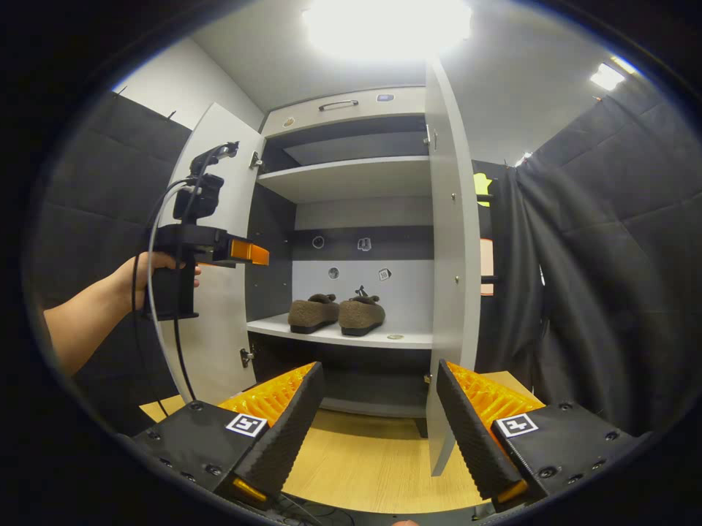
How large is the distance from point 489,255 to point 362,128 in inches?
36.33

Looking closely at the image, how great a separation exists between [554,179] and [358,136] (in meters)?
1.007

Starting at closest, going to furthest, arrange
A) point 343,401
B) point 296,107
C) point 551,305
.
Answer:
point 343,401 → point 296,107 → point 551,305

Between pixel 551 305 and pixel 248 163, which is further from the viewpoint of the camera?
pixel 551 305

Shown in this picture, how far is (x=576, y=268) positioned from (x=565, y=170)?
0.544 meters

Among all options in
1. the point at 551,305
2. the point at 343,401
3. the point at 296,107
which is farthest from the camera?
the point at 551,305

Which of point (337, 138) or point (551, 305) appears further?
point (551, 305)

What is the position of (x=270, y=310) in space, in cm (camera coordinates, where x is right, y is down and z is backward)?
(-25.2, 16.5, -68.5)

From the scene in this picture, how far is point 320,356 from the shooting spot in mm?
746

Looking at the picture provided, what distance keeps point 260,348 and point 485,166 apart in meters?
1.614

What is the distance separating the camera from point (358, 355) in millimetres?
720

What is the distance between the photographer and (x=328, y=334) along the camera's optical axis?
534 millimetres

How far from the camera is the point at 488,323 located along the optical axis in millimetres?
1009

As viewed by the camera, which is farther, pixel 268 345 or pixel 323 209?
pixel 323 209

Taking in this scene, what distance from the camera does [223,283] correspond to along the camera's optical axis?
491 mm

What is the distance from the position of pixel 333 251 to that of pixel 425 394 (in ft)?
1.904

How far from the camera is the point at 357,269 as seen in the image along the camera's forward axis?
77.0 cm

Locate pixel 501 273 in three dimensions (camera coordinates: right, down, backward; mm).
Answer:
(788, 60, -1050)

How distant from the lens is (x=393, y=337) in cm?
50.5

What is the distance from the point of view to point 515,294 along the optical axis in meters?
0.996

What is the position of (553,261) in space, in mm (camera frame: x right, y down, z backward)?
(966, -18, -817)

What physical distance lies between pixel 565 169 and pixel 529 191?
1.148ft

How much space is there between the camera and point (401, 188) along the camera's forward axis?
2.206ft
